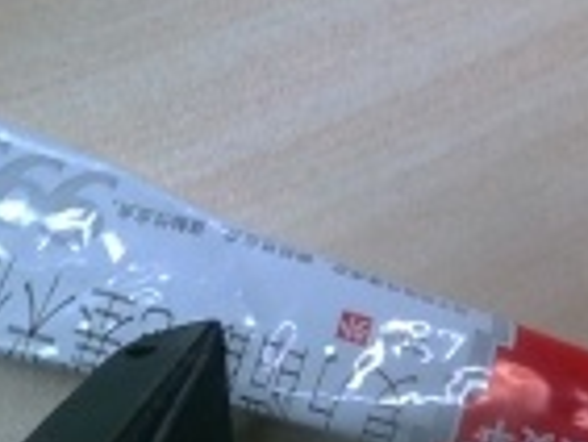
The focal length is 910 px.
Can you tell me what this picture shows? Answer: A shiny pale wrapper with dark characters and a red end lies on a light wood-look surface, with a dark pointed gripper finger in front of it.
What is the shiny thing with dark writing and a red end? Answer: A glossy plastic package
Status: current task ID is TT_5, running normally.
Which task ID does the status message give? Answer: TT_5
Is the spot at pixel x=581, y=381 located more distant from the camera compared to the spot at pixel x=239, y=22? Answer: No.
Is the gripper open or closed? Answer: Can't tell from this view
